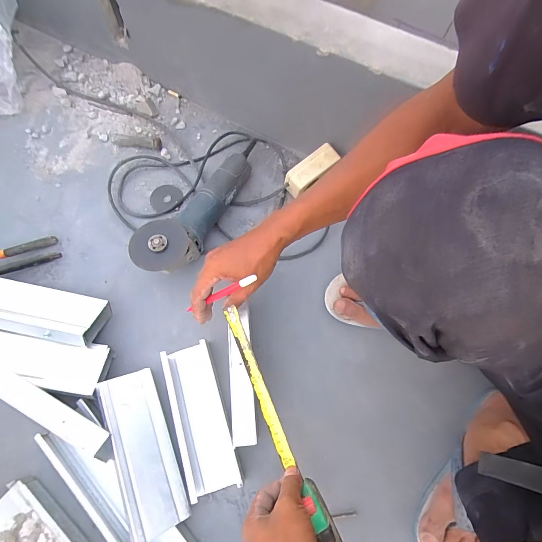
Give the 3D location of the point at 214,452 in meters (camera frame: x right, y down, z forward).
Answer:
(-0.088, 0.285, 0.489)

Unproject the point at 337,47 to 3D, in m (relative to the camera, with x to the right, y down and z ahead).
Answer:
(0.099, -0.331, 0.495)

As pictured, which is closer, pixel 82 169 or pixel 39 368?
pixel 39 368

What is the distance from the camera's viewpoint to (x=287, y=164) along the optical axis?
0.68m

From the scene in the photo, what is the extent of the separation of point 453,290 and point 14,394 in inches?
21.37

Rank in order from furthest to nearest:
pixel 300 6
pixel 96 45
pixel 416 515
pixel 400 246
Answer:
pixel 96 45 > pixel 300 6 > pixel 416 515 > pixel 400 246

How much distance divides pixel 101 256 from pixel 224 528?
49.5 centimetres

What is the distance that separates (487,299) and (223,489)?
18.80 inches

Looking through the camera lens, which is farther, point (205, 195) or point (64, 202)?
point (64, 202)

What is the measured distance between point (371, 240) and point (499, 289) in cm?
6.5

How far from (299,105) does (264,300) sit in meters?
0.37

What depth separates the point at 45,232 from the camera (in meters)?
0.61

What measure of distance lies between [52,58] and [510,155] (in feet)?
3.16

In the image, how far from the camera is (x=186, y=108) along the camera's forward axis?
0.72 m

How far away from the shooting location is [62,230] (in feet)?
2.00

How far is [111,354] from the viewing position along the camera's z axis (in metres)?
0.53

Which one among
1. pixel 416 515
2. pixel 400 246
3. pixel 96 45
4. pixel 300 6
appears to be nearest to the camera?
pixel 400 246

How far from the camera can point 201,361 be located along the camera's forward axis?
53.1 centimetres

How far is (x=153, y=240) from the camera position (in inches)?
19.68

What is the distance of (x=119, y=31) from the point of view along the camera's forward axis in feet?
2.22

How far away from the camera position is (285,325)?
552mm

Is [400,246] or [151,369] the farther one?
[151,369]

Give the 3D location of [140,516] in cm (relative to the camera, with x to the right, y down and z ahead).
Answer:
(-17.1, 32.3, 40.6)
